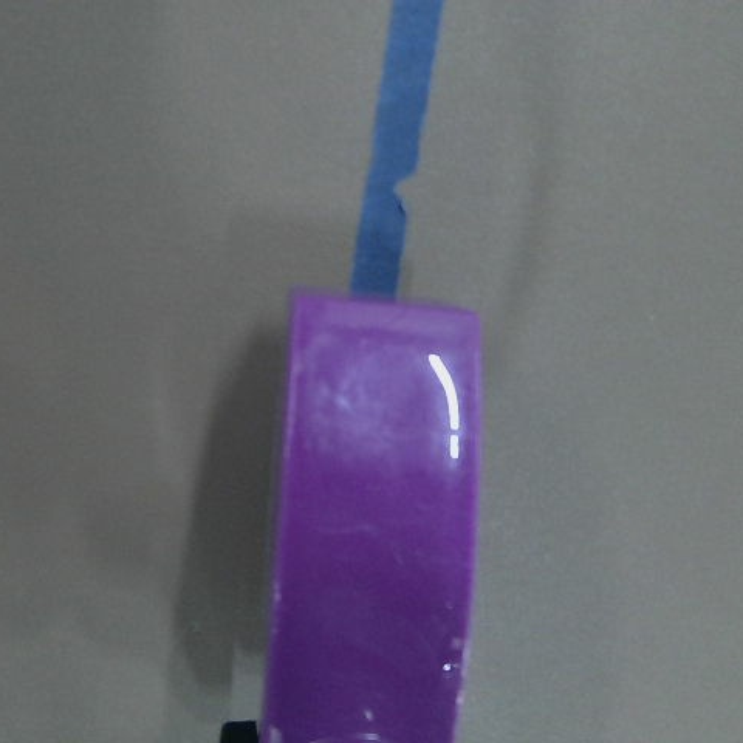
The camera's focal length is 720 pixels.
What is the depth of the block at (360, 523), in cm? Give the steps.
True size: about 3.2 cm
Endpoints: (278, 517), (476, 532)
Size in pixels = sqrt((476 - 278)^2 + (532 - 517)^2) = 199 px
Depth = focal length * true size / size in pixels = 720 * 3.2 / 199 = 11.6 cm
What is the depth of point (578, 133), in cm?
14.3
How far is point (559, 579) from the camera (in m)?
0.161
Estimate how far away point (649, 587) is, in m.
0.162
